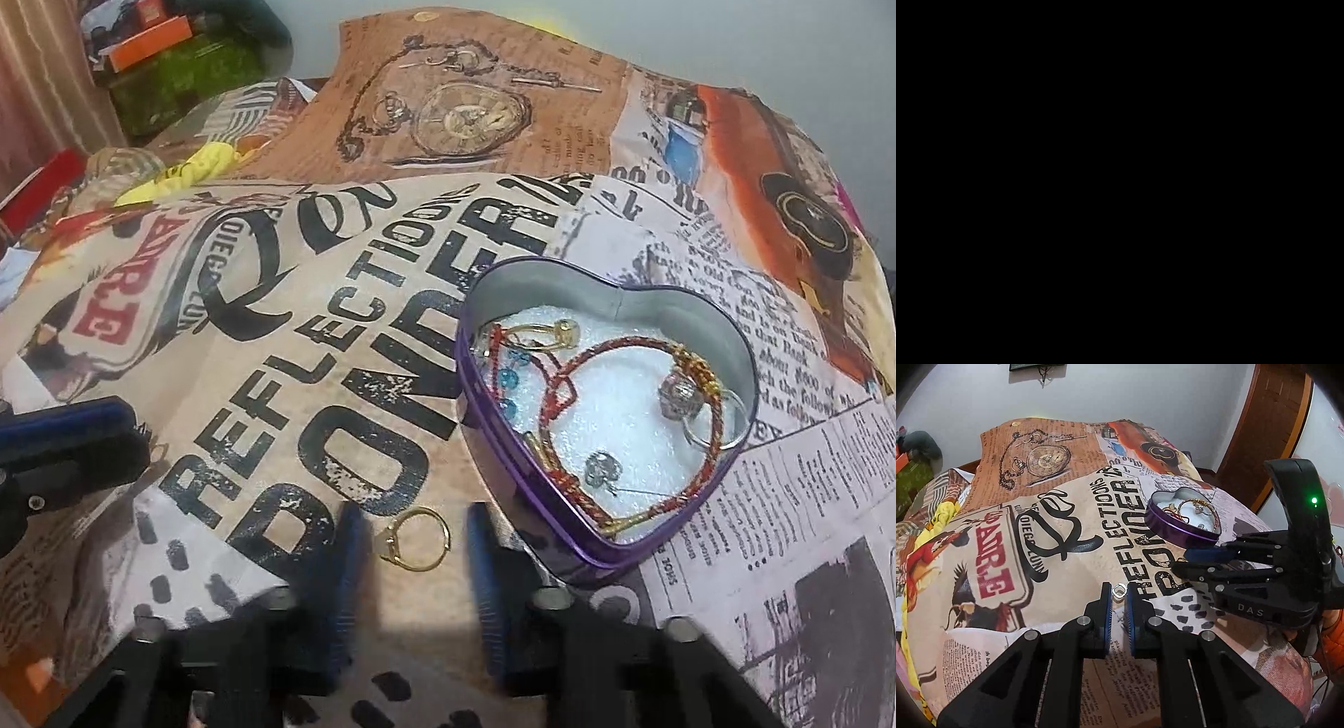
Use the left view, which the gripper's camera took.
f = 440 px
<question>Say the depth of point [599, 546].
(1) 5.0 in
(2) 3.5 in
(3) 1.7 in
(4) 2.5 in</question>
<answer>2</answer>
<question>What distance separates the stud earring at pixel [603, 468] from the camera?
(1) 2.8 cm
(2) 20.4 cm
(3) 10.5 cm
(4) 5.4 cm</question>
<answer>3</answer>
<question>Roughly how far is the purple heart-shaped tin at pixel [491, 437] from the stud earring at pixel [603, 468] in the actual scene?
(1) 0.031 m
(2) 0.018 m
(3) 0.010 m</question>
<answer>1</answer>
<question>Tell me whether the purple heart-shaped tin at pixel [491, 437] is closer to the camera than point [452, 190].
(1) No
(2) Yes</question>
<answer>2</answer>
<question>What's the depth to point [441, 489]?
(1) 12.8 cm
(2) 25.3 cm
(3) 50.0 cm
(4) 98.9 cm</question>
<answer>1</answer>
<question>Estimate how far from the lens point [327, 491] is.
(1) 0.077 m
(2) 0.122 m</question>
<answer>2</answer>
